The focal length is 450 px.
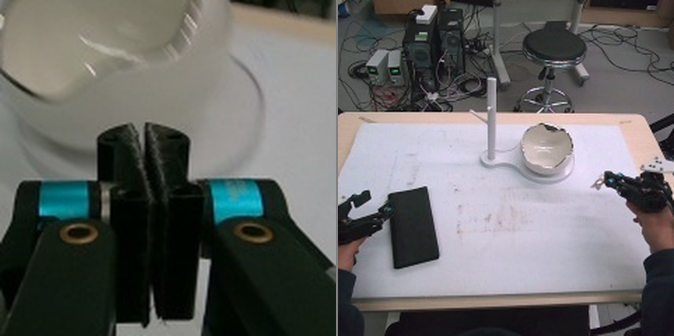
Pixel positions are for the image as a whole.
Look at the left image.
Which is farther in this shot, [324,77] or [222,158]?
[324,77]

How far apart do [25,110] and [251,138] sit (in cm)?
13.6

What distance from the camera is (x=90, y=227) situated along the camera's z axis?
0.250 ft

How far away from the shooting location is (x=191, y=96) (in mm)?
233

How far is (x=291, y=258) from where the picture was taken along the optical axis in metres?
0.072

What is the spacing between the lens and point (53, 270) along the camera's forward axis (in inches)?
2.52

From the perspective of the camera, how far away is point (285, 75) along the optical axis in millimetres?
354

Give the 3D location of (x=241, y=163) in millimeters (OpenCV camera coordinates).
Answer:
(43, -3, 281)

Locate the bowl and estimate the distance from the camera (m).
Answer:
(110, 34), 0.305 m

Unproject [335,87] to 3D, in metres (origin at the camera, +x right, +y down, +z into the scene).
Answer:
(0.116, -0.056, 0.343)

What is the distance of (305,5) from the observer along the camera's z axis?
1853mm

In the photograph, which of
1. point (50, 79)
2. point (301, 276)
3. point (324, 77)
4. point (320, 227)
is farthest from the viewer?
point (324, 77)

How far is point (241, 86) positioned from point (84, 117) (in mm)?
140

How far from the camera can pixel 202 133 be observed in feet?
0.939

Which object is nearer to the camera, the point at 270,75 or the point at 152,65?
the point at 152,65

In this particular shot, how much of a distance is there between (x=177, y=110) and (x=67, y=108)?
0.183 feet

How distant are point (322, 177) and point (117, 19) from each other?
16.4 cm

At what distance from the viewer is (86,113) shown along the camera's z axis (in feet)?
0.709
